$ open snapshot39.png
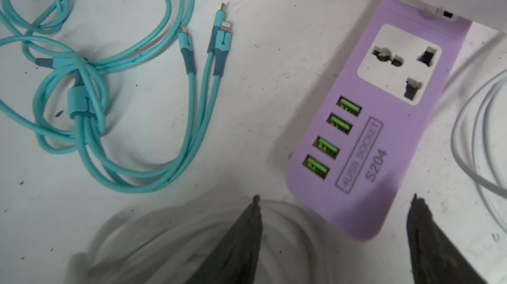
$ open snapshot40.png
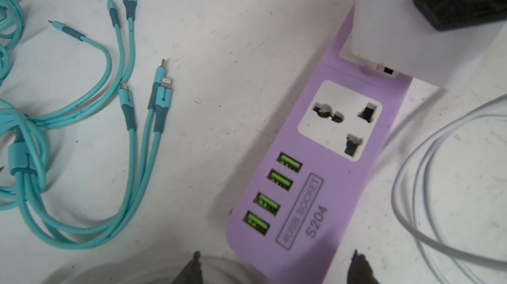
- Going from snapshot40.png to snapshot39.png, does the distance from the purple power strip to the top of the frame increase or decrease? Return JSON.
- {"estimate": "decrease"}
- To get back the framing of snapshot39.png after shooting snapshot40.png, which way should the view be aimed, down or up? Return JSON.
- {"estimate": "down"}
